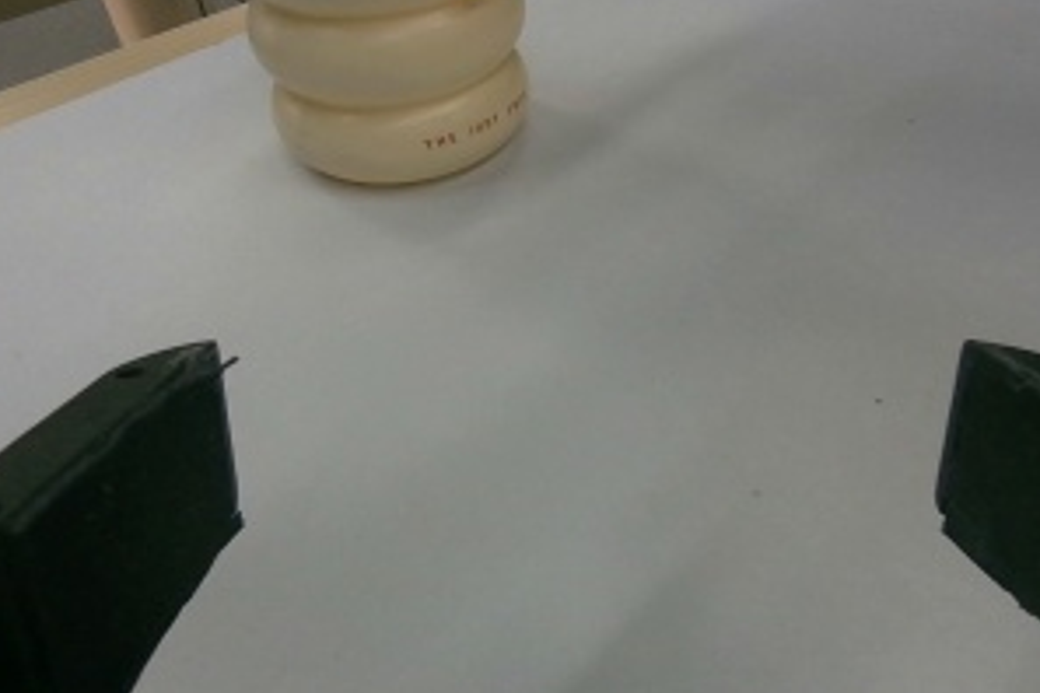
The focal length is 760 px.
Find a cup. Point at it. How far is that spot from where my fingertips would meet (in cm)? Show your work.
Where the fingertips would meet: pixel (590, 365), depth ≈ 11.4 cm
Cup: pixel (397, 54), depth ≈ 25.3 cm
Forward = object depth − fingertip depth = 25.3 − 11.4 = 13.9 cm
Right of the fingertips ≈ -5.2 cm
Down from the fingertips ≈ -9.5 cm
Total distance = √(forward² + right² + down²) = √(13.9² + (-5.2)² + (-9.5)²) = 17.6 cm
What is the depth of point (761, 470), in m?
0.195
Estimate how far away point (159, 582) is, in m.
0.078
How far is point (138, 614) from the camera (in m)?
0.074
